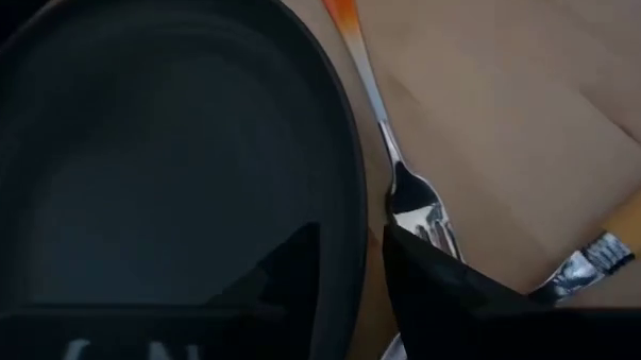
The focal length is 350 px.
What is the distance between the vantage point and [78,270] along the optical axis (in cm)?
17.7

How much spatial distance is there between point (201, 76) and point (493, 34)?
0.140 metres

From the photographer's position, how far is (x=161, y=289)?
0.159 meters

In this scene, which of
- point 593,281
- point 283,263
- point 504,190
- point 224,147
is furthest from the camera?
point 224,147

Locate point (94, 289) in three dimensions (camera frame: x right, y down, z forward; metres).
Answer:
(-0.112, 0.054, 0.171)

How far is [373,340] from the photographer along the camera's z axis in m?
0.123

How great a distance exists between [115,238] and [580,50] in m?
0.224

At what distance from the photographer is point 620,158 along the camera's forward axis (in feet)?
0.379

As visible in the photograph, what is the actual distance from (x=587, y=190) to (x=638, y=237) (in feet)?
0.068

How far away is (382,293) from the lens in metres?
0.126

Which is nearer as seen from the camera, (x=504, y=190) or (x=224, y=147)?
(x=504, y=190)

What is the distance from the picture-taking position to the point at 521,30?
0.139 meters

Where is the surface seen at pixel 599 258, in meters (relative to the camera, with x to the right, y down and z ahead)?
(0.086, 0.024, 0.103)

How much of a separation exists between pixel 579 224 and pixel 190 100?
6.97 inches

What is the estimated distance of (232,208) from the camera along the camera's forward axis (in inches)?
6.18

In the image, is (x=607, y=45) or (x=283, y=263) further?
(x=607, y=45)

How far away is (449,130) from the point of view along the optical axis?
0.139 meters

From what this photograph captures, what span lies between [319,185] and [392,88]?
0.177 feet

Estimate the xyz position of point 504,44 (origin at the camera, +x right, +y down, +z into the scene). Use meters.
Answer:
(0.076, -0.056, 0.140)

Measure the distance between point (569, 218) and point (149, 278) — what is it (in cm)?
17.6

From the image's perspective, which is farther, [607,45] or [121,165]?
[121,165]

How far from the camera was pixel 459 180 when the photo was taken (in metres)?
0.132

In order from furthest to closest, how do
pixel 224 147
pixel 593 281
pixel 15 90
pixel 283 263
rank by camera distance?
pixel 15 90, pixel 224 147, pixel 593 281, pixel 283 263
